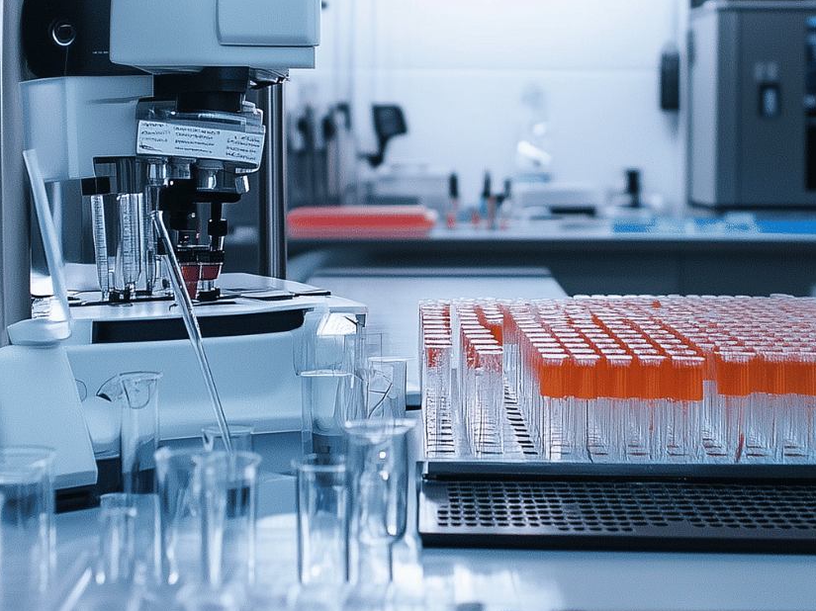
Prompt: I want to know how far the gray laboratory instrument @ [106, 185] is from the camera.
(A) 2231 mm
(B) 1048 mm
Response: B

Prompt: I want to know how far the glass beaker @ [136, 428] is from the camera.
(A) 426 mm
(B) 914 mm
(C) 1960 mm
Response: B

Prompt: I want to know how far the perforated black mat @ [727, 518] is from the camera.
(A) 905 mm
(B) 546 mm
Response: A

